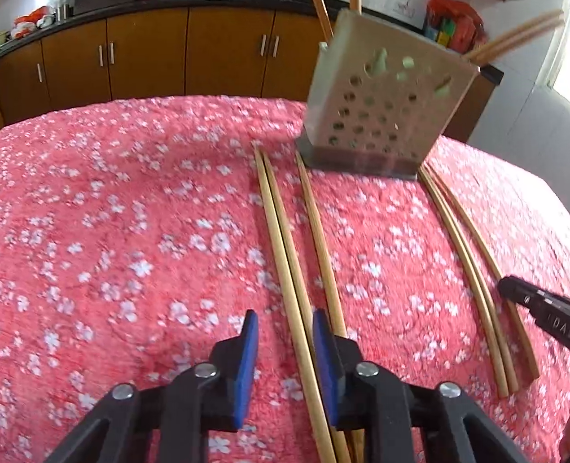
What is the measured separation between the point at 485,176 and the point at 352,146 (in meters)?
0.29

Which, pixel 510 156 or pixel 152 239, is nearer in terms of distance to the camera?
pixel 152 239

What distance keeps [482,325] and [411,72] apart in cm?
20.3

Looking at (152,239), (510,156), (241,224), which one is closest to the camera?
(152,239)

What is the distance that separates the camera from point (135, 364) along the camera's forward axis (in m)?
0.11

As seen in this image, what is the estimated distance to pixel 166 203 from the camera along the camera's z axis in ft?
0.61

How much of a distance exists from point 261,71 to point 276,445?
137.9 cm

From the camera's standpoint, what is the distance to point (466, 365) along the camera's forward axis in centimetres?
13.8

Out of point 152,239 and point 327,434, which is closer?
point 327,434

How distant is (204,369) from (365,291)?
119 mm

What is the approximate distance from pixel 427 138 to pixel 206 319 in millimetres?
243

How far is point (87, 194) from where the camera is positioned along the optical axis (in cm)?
17.8

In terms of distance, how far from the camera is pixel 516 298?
16.5cm

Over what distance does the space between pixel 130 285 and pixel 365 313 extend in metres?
0.14

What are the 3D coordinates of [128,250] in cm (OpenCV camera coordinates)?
(-9.9, 1.0, 15.4)

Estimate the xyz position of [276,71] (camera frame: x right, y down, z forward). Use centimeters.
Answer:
(-4.1, -77.9, 118.0)

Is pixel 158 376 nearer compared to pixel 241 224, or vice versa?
pixel 158 376

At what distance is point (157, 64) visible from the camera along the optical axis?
100.4 cm

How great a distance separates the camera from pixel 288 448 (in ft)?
0.32

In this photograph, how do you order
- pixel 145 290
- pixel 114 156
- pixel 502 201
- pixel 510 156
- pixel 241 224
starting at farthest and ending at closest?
pixel 510 156
pixel 502 201
pixel 114 156
pixel 241 224
pixel 145 290

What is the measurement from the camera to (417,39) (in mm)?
149

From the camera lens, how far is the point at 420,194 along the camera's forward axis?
0.26 meters

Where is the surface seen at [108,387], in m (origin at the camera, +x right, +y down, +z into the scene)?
(-0.087, 0.074, 0.099)
